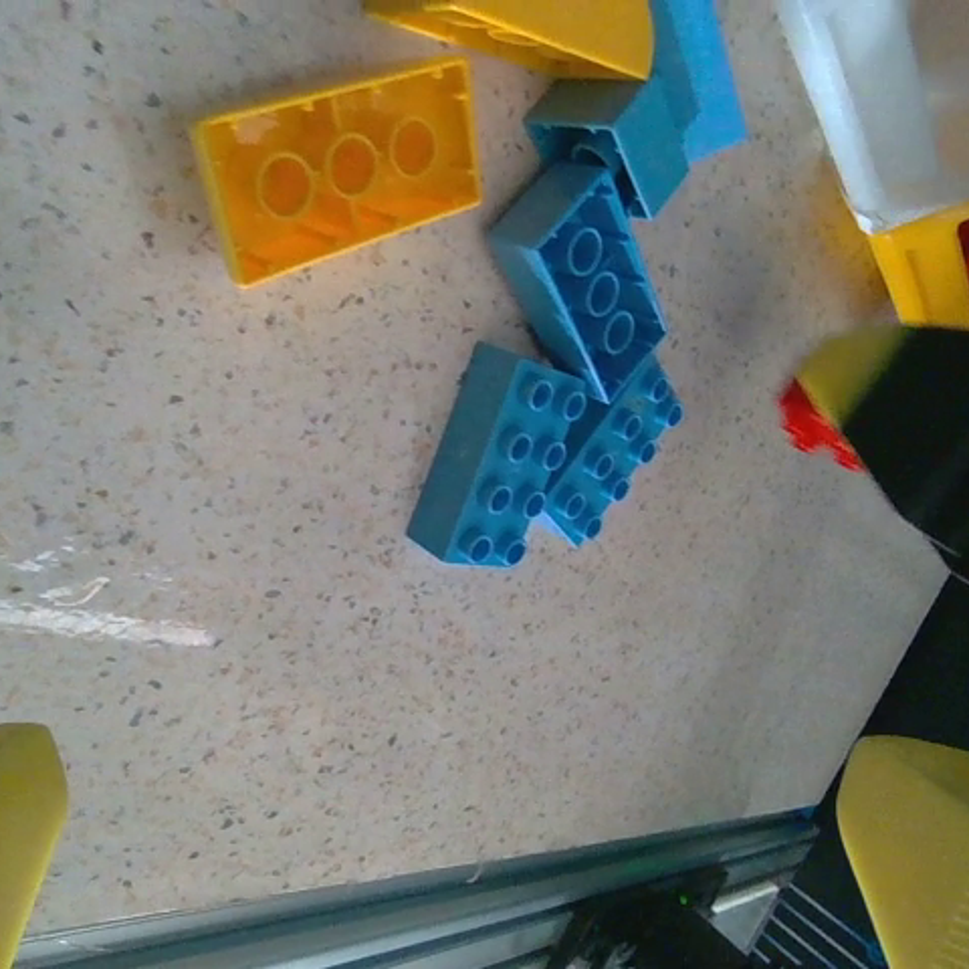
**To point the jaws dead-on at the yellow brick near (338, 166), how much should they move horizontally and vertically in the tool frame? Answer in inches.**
You'd move 0.9 inches to the left and 2.3 inches up.

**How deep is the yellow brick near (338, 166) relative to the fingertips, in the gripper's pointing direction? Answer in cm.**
Looks like 10.6 centimeters.

